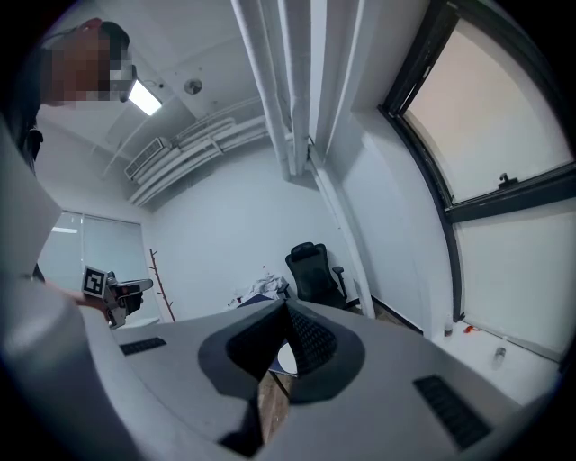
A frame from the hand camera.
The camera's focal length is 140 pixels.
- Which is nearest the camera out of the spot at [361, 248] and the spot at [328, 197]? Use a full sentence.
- Between the spot at [361, 248] and the spot at [328, 197], the one closer to the camera is the spot at [328, 197].
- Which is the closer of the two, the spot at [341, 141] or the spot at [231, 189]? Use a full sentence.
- Comparing the spot at [341, 141] with the spot at [231, 189], the nearer to the camera is the spot at [341, 141].
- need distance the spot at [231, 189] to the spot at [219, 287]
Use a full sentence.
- The vector from the spot at [231, 189] to the spot at [219, 287] has a length of 4.7 feet.
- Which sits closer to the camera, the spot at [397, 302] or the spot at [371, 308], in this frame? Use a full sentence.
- Comparing the spot at [397, 302] with the spot at [371, 308], the nearer to the camera is the spot at [397, 302].
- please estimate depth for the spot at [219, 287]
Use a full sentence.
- The distance between the camera and the spot at [219, 287] comes out to 5.7 feet.
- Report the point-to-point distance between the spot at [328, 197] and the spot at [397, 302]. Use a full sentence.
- The distance of the spot at [328, 197] from the spot at [397, 302] is about 3.9 feet.
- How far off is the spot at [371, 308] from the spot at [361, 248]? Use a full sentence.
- The distance from the spot at [361, 248] to the spot at [371, 308] is 2.2 feet.
